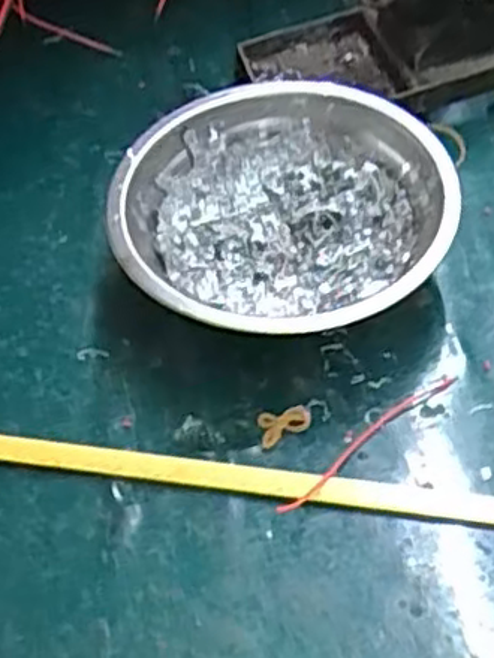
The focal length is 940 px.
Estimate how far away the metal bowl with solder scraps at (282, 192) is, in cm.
36.7
